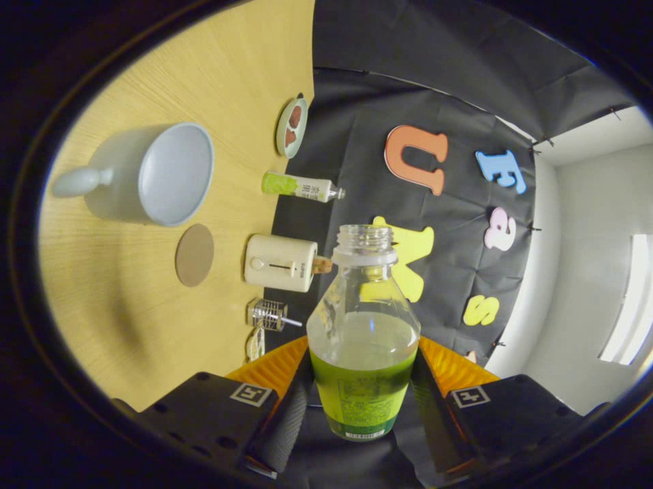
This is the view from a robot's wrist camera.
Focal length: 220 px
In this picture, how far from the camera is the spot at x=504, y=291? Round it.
32in
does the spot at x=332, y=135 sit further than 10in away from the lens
Yes
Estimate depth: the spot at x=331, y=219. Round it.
30in
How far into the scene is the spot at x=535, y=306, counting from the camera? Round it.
33in
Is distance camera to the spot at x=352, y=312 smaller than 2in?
No
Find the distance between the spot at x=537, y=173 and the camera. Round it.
30in
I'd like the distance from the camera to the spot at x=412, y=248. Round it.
31in
